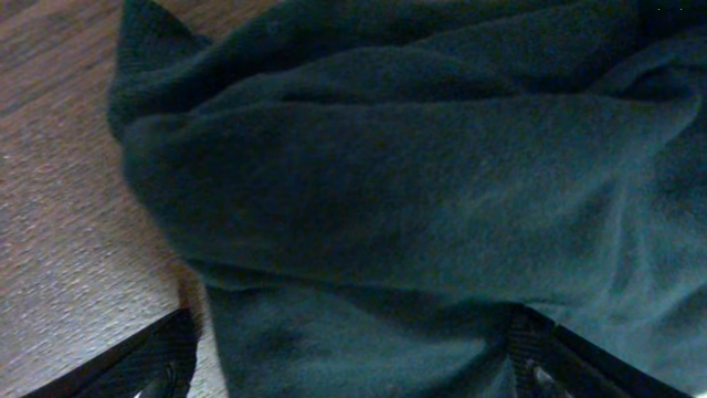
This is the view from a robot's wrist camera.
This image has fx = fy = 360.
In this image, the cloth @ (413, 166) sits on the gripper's right.
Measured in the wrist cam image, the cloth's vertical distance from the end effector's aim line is 5 cm up.
